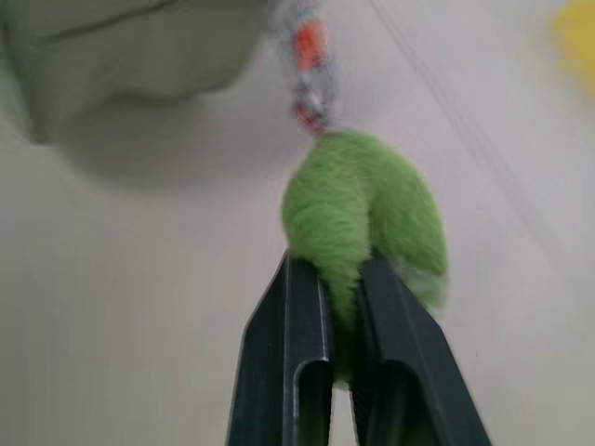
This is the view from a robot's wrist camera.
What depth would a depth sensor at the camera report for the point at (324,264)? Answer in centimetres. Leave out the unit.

7.2

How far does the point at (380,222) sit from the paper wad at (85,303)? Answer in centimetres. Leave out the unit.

No paper wad visible.

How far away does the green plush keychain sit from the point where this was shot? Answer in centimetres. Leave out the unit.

8.5

